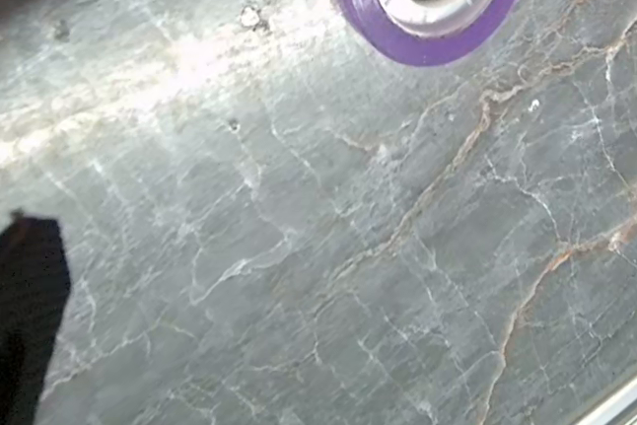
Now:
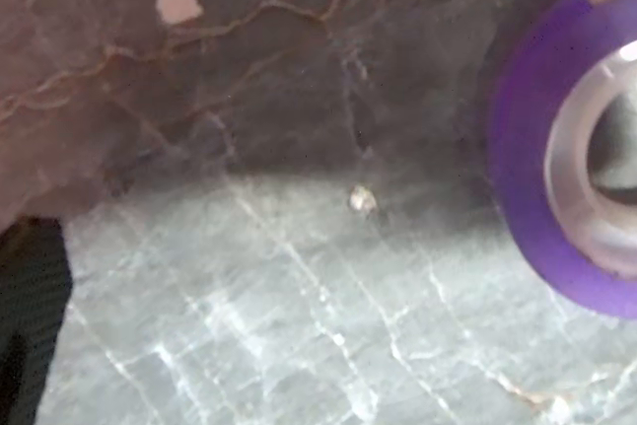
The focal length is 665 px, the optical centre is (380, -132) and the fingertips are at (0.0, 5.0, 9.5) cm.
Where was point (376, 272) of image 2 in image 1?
[259, 72]
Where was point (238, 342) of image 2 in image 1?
[157, 144]
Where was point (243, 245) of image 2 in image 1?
[161, 66]
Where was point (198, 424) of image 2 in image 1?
[125, 220]
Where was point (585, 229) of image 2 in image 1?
[398, 13]
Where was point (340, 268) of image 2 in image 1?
[233, 73]
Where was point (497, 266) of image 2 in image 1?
[340, 55]
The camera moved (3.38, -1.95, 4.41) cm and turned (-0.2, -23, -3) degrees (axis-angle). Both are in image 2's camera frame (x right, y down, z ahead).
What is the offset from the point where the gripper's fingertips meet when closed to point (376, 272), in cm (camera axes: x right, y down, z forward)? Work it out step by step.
Same point in image 1: (259, 72)
Lens distortion: small
With the camera's turn undone = (259, 72) rotated by (0.2, 23, 3) degrees = (519, 71)
Parallax in y = 71 - 272 = -201 px
Pixels from centre = 71 - (-132) = 203 px
Depth = (focal length * move down - pixels from centre * move ahead) / parallax = (665 * (-1.95) - 203 * 4.41) / (-201) = (-1296.75 - 895.23) / (-201) = -2191.98 / (-201) = 10.9 cm
Right of the camera ≈ -0.1 cm
Down from the camera ≈ 6.2 cm
Offset = (right, down, depth) - fingertips = (-0.1, 6.2, 10.9) - (0.0, 5.0, 9.5) = (-0.1, 1.2, 1.4) cm
Between the fingers? maybe
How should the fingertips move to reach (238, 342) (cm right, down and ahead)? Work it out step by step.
Same point in image 1: (157, 144)
Lens distortion: small
With the camera's turn undone = (157, 144) rotated by (0.2, 23, 3) degrees = (419, 122)
Parallax in y = 122 - 342 = -220 px
Pixels from centre = 122 - (-132) = 254 px
Depth = (focal length * move down - pixels from centre * move ahead) / parallax = (665 * (-1.95) - 254 * 4.41) / (-220) = (-1296.75 - 1120.14) / (-220) = -2416.89 / (-220) = 11.0 cm
Right of the camera ≈ -2.4 cm
Down from the camera ≈ 7.4 cm
Offset = (right, down, depth) - fingertips = (-2.4, 7.4, 11.0) - (0.0, 5.0, 9.5) = (-2.4, 2.4, 1.5) cm
Between the fingers? no
